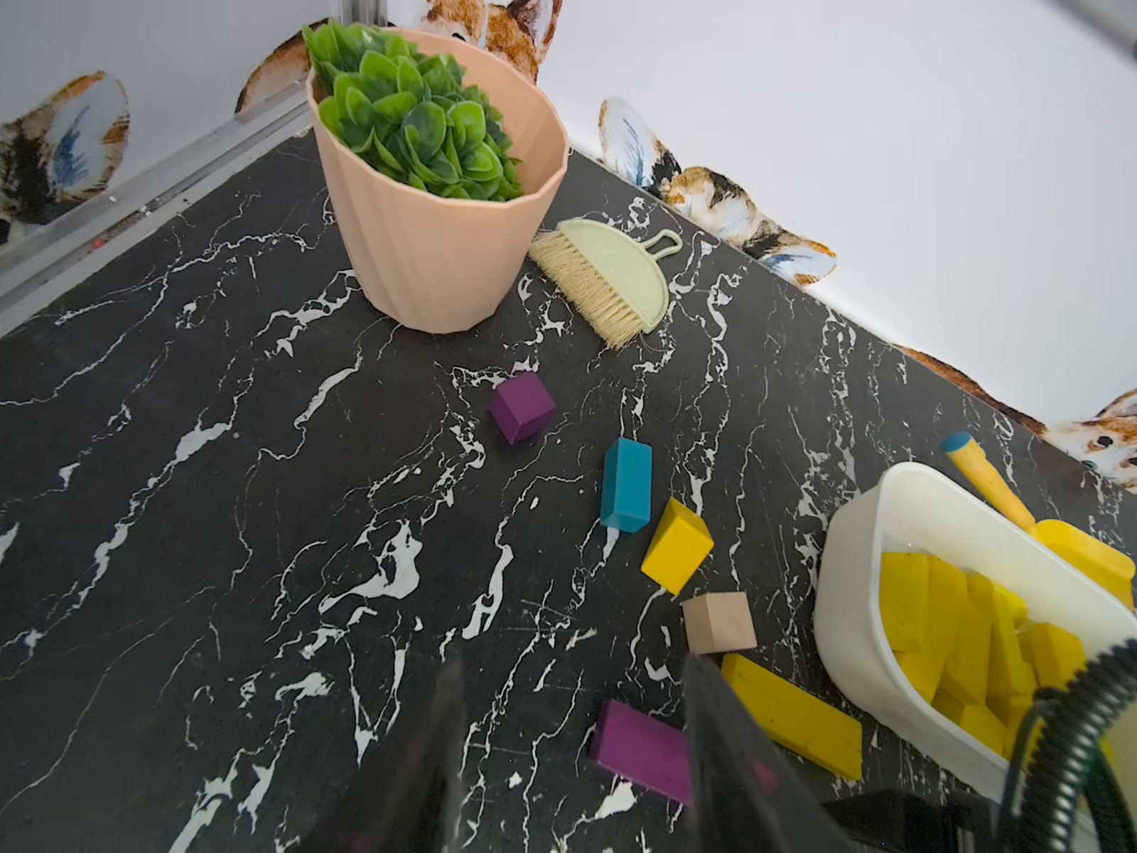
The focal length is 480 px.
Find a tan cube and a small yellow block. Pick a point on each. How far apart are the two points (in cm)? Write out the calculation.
Tan cube: at (716, 611), depth: about 27.8 cm
Small yellow block: at (901, 566), depth: about 31.1 cm
Gap in the image plane: about 13.1 cm
Depth gap = 31.1 - 27.8 = 3.3 cm
Distance = sqrt(gap in the image plane^2 + depth gap^2) = sqrt(13.1^2 + 3.3^2) = 13.5 cm
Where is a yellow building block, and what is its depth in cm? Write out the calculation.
Pixel: (683, 543)
Edge pixels: (651, 578), (697, 515)
Apparent span = sqrt((697 - 651)^2 + (578 - 515)^2) = 78 px
Actual span: about 4.7 cm
Depth = focal length * actual span / apparent span = 480 * 4.7 / 78 = 28.9 cm
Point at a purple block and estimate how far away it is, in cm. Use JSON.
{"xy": [641, 748], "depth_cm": 24.6}
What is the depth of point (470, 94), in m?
0.258
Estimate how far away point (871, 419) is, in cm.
44.8
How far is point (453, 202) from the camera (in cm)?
22.8
